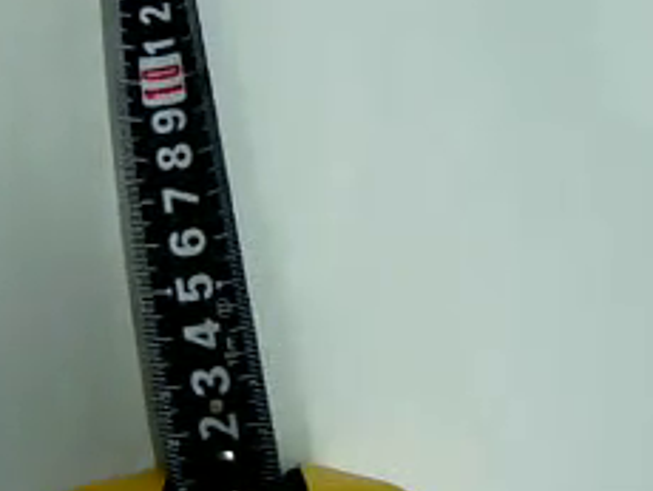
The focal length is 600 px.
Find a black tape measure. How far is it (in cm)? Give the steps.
Position in the image: (191, 307)
Edges: (119, 184), (223, 165)
Size in the image = √((223 − 119)² + (184 − 165)²) = 106 px
True size ≈ 2.1 cm
Distance = focal length × true size / size in the image = 600 × 2.1 / 106 = 11.9 cm
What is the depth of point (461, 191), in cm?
14.6
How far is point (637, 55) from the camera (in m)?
0.156
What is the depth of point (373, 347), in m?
0.136
